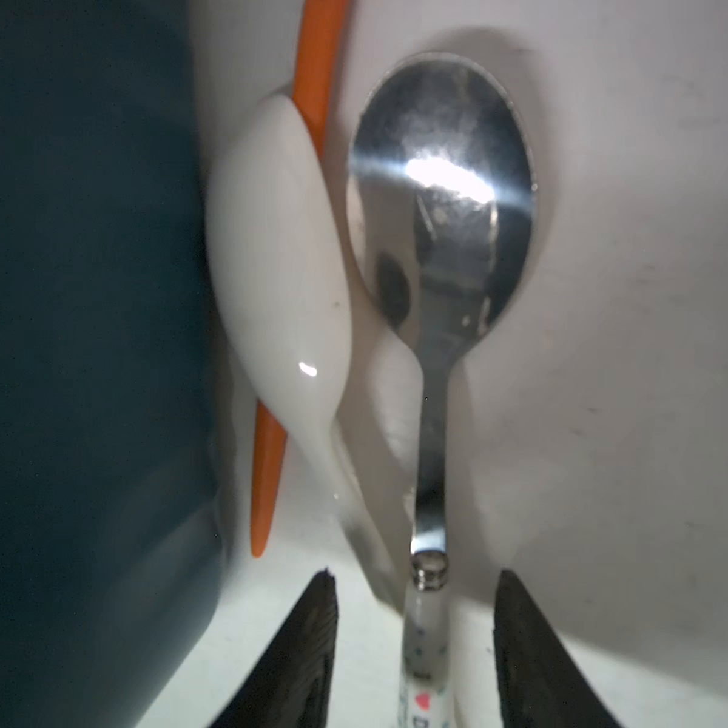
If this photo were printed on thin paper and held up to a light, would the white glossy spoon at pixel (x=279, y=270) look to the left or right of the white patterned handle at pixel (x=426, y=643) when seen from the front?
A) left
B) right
A
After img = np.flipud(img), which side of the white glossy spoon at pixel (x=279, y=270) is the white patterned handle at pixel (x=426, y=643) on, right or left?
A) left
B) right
B
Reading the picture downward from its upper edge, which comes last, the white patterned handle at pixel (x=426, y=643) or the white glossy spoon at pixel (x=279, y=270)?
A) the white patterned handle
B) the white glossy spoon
A
